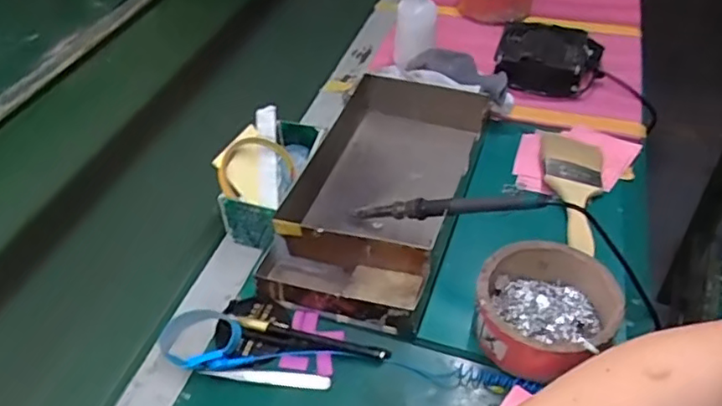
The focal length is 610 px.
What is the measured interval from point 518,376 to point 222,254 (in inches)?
12.71

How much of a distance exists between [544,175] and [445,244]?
0.608 feet

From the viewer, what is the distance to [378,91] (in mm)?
772

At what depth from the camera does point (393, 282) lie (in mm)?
571

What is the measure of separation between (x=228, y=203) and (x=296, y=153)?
119 millimetres

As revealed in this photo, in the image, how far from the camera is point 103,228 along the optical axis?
0.711 meters

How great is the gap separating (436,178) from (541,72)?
0.772 ft

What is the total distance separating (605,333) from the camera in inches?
19.92

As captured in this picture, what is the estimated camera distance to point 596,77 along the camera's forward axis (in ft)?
2.852

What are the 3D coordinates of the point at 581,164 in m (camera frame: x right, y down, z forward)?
(0.260, -0.045, 0.716)

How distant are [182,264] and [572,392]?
1.790ft

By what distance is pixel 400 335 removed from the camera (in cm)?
56.6

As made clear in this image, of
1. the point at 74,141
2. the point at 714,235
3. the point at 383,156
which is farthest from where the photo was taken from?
the point at 714,235

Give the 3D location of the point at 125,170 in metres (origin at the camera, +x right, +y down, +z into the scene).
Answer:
(-0.290, -0.040, 0.758)

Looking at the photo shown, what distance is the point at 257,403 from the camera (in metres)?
0.524

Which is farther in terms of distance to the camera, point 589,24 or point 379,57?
point 589,24

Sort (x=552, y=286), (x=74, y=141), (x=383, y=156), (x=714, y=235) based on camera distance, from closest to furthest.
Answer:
(x=552, y=286) → (x=383, y=156) → (x=74, y=141) → (x=714, y=235)

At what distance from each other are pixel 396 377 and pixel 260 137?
29.4 centimetres

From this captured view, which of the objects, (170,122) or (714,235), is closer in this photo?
(170,122)

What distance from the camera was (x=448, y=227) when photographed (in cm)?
59.6

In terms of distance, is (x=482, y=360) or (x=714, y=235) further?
(x=714, y=235)

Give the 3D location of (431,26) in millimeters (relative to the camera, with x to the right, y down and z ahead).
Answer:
(100, -249, 858)

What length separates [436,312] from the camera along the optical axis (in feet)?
1.962
